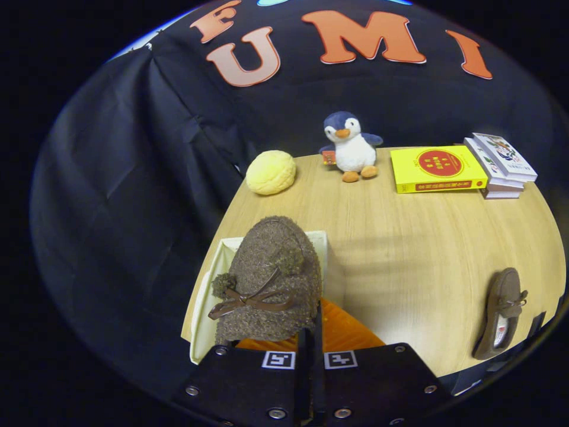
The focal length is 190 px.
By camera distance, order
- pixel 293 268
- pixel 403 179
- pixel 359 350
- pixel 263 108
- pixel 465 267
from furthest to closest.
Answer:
1. pixel 263 108
2. pixel 403 179
3. pixel 465 267
4. pixel 293 268
5. pixel 359 350

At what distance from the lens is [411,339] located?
0.220 m

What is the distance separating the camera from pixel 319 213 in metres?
0.507

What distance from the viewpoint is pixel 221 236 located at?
0.599 meters

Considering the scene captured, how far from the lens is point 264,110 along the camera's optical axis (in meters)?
0.741

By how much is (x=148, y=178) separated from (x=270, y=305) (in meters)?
0.883

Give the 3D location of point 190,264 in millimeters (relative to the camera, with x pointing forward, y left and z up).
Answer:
(843, 466, -276)

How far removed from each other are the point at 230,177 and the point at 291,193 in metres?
0.573

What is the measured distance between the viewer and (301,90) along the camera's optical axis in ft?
1.972

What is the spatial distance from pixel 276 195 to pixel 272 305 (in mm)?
533

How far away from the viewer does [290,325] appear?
0.093 meters

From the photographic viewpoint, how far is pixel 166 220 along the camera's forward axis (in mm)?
779

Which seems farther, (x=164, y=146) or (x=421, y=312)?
(x=164, y=146)

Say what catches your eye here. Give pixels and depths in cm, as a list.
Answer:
- yellow bun-shaped toy (271, 172): 56.2 cm
- fuzzy brown shoe (271, 279): 12.1 cm
- yellow book (437, 169): 38.4 cm
- open white storage box (203, 308): 25.6 cm
- worktop (416, 249): 33.7 cm
- plush penguin (351, 147): 49.0 cm

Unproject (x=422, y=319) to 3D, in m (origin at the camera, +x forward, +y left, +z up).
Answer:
(0.237, -0.246, -0.224)

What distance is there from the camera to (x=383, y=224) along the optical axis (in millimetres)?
411

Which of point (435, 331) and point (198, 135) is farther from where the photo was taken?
point (198, 135)

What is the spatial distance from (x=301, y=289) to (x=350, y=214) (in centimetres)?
38.7
